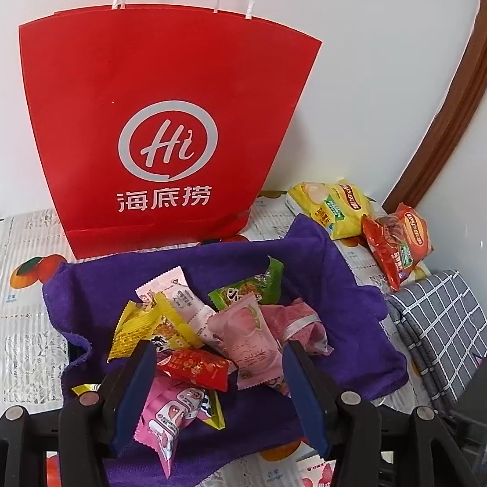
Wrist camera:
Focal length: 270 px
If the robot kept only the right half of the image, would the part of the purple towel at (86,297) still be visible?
no

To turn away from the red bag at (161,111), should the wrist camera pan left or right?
right

